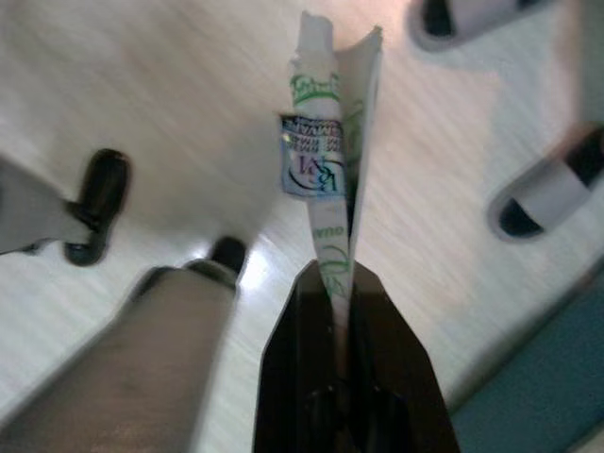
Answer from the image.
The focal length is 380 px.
Check whether the distance from the camera to the spot at (427, 176) exceeds 28cm.
Options: No | Yes
Answer:
Yes
Would you say the spot at (535, 286) lies more than 100cm from where the camera is?
Options: Yes | No
Answer:
No
Depth of the spot at (176, 23) from the viewer?
Options: 101.3cm | 58.5cm | 33.8cm
Answer:
58.5cm
Which has the larger depth value, the spot at (518, 197) or the spot at (340, 228)?
Options: the spot at (340, 228) | the spot at (518, 197)
Answer:
the spot at (518, 197)
Estimate the distance that separates the spot at (176, 23) and the spot at (480, 119).
Options: 74.7cm | 51.0cm | 34.8cm | 23.8cm
Answer:
51.0cm
Estimate the true distance between the spot at (427, 176) and the spot at (535, 286).
Options: 17.6cm | 27.8cm
Answer:
27.8cm
Quick one: depth of the spot at (480, 119)?
Options: 63.4cm | 123.5cm
Answer:
63.4cm
What distance separates the spot at (261, 274) from the camera?
Options: 34.6cm | 114.2cm | 62.9cm
Answer:
62.9cm
